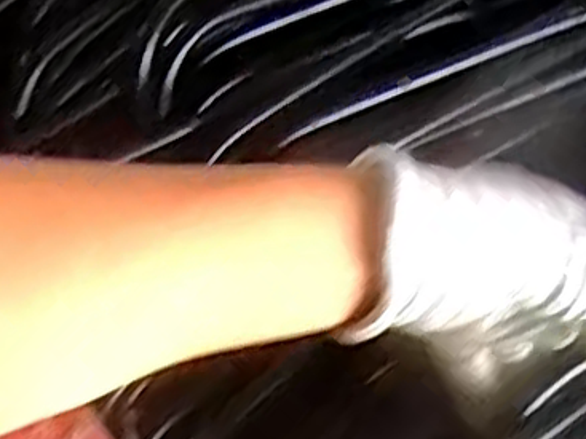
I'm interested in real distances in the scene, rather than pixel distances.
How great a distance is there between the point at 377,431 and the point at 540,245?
12.0cm

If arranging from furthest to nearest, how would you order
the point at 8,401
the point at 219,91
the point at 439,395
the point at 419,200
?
the point at 219,91 → the point at 439,395 → the point at 419,200 → the point at 8,401

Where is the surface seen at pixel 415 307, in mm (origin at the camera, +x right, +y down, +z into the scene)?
(37, 26, 296)

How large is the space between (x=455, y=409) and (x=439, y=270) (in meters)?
0.098

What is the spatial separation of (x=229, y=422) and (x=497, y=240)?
0.145 metres

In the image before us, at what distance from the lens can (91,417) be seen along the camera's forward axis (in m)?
0.255

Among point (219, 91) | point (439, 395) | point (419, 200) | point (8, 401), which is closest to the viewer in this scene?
point (8, 401)

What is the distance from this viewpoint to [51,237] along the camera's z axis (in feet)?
0.821

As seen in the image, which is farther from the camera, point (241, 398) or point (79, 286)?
point (241, 398)

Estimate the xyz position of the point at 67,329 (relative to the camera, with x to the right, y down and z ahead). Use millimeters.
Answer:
(-58, 29, 252)

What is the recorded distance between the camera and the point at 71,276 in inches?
9.93

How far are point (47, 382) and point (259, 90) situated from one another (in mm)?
309

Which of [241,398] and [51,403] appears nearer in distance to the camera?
[51,403]

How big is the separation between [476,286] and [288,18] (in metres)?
0.283

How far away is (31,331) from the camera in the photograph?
0.248 metres

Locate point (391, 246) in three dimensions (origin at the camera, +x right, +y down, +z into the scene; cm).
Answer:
(2.7, 0.7, 27.3)

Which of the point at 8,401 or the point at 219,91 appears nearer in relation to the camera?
the point at 8,401

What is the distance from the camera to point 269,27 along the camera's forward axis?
1.758 feet

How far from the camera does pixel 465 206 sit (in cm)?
28.5

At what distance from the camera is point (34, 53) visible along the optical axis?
18.31 inches

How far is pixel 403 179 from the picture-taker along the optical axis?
0.273m

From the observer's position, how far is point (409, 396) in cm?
37.6

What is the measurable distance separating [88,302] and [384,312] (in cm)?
8.4
